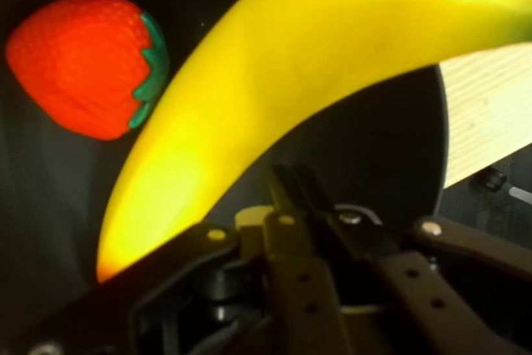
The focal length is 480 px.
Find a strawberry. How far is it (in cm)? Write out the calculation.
Pixel: (85, 47)
Edges: (44, 110), (142, 12)
Size in pixels = sqrt((142 - 44)**2 + (110 - 12)**2) = 139 px
True size ~ 5.0 cm
Distance from the camera = focal length * true size / size in pixels = 480 * 5.0 / 139 = 17.3 cm
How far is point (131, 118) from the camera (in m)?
0.18
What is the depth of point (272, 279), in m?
0.10
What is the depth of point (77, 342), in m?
0.08
